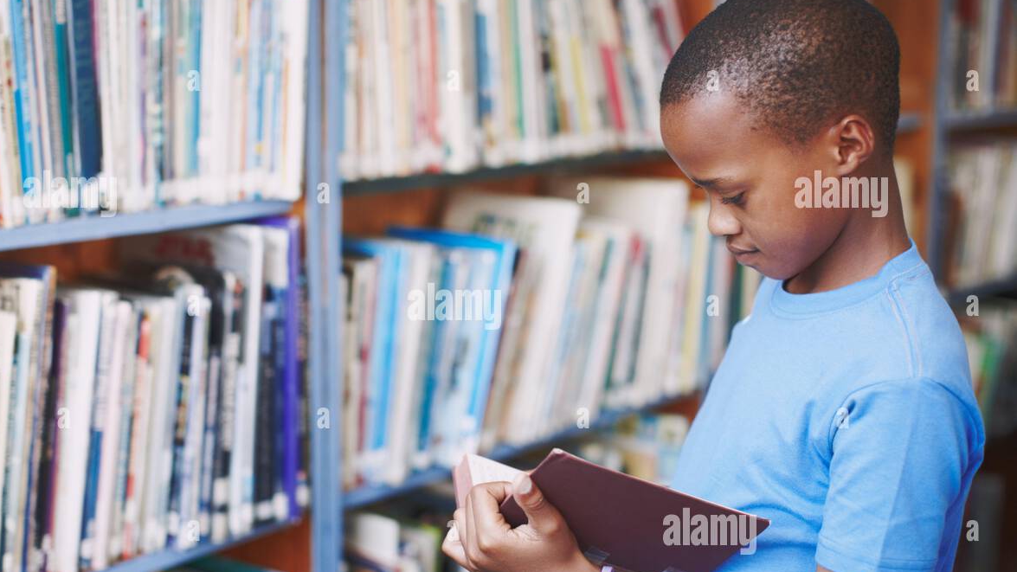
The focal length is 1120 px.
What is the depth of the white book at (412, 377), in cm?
162.4
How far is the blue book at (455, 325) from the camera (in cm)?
168.5
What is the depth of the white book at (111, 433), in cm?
130.2
